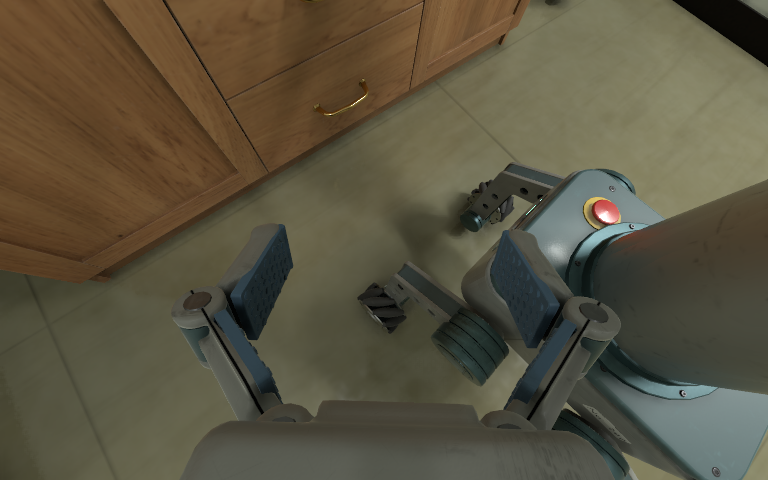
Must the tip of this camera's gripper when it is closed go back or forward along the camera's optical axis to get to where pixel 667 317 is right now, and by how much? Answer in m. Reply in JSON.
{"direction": "forward", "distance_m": 0.103}

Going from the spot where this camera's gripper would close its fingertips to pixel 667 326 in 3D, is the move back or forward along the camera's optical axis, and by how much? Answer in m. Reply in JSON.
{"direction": "forward", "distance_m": 0.105}

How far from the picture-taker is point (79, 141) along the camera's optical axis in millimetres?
419

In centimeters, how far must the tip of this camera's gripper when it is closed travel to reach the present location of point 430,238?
64.6

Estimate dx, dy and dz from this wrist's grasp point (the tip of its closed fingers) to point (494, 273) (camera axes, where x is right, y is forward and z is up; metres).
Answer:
(0.048, 0.001, -0.012)

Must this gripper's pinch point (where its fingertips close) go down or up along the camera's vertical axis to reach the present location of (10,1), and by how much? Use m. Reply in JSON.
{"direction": "up", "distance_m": 0.240}

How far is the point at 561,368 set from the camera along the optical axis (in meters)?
0.075

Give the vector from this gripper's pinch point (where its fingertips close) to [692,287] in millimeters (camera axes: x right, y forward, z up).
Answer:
(228, 82, -32)

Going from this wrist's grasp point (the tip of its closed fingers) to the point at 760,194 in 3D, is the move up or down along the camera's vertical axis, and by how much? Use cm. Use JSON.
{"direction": "up", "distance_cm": 3.5}

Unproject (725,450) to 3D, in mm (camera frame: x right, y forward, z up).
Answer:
(343, 291, -211)

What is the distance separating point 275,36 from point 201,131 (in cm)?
21.3

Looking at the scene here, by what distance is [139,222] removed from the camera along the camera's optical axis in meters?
0.601

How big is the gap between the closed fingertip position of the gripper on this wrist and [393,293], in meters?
0.475

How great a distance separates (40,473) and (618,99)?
176.7 centimetres

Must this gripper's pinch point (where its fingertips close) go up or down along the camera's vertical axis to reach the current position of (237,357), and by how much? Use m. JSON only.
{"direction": "down", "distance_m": 0.027}

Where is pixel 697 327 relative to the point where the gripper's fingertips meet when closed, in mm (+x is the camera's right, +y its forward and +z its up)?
(233, 83, -63)

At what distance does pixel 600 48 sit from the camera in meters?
1.031

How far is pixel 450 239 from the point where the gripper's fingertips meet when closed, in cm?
66.0

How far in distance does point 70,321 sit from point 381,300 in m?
0.714

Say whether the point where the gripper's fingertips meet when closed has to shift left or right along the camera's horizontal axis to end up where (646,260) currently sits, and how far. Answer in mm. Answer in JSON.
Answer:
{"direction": "right", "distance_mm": 232}
